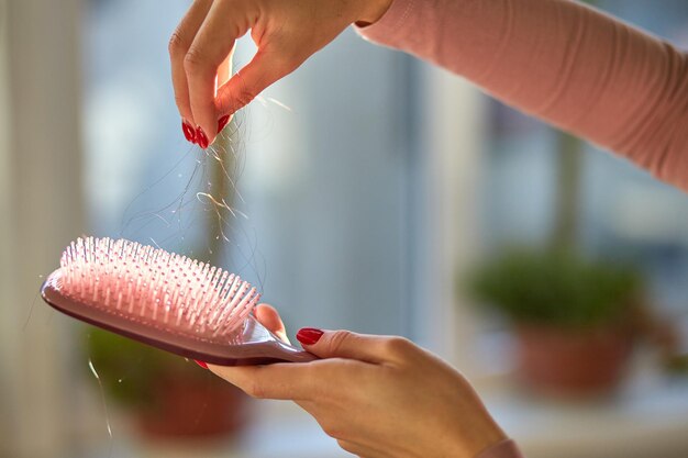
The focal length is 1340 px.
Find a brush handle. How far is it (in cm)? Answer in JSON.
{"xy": [273, 345], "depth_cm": 85.2}
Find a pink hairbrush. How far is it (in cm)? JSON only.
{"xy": [164, 303], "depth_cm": 84.0}
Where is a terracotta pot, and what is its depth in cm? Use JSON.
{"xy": [572, 358], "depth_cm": 203.0}
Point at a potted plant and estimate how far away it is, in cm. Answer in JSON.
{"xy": [563, 316], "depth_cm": 201.8}
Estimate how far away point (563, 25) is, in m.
0.989
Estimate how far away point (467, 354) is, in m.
2.118
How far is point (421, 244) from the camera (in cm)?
211.8
